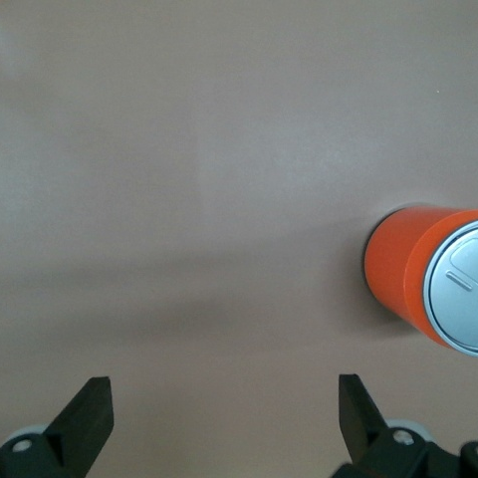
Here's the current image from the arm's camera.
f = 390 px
The left-right offset of the orange can seen at (473, 276) with respect to the end effector is 0.27m to the right.
The distance between the lens and the orange can seen at (473, 276) is 0.44m.
